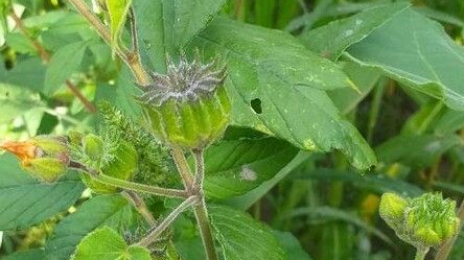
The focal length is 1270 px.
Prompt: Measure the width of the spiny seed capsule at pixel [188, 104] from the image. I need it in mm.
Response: about 21 millimetres

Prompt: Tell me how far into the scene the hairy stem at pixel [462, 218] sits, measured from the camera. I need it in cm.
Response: about 33.8 centimetres

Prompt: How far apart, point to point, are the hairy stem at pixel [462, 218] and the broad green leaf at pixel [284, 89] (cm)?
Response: about 6.2 centimetres

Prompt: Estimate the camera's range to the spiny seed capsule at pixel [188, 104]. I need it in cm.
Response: about 27.7 centimetres

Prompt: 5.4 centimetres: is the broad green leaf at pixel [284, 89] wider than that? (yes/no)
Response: no

